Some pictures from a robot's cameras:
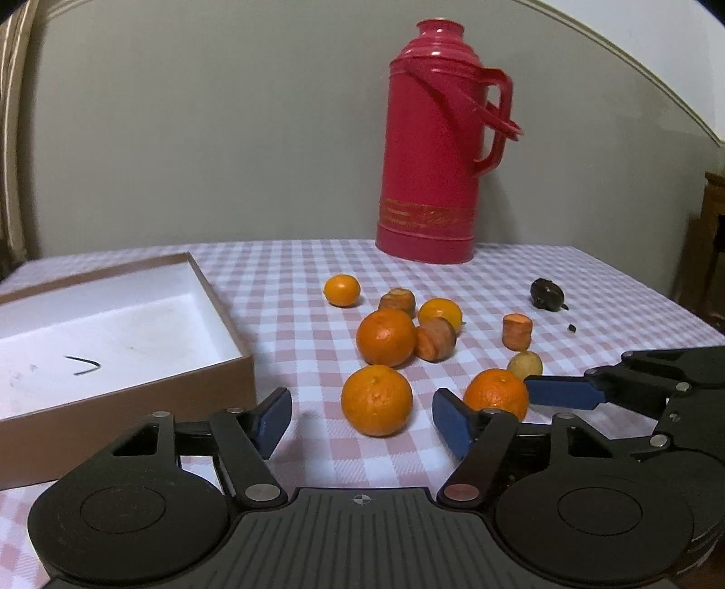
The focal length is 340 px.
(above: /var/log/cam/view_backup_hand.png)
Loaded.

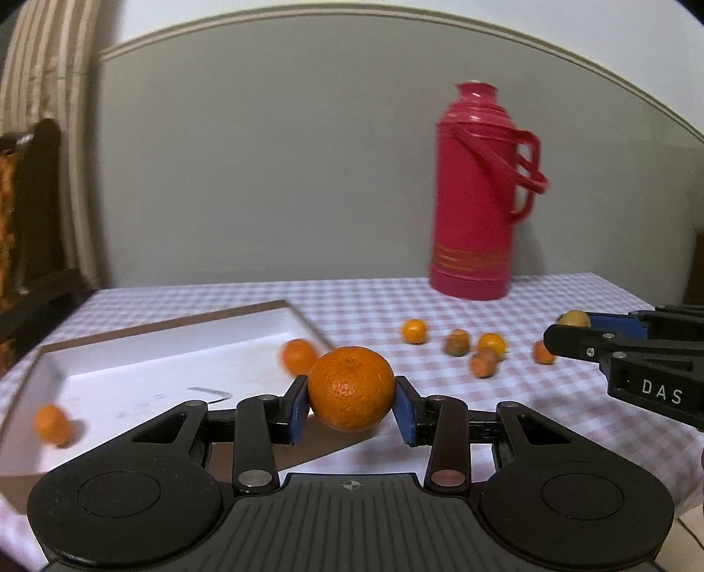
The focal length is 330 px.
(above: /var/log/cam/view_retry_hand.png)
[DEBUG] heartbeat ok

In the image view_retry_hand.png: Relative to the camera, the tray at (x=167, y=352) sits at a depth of 13.4 inches.
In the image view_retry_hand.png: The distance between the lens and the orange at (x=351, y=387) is 5.1 inches.
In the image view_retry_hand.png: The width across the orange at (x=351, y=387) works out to 1.5 inches.
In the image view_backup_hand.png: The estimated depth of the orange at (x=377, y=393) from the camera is 6.6 inches.
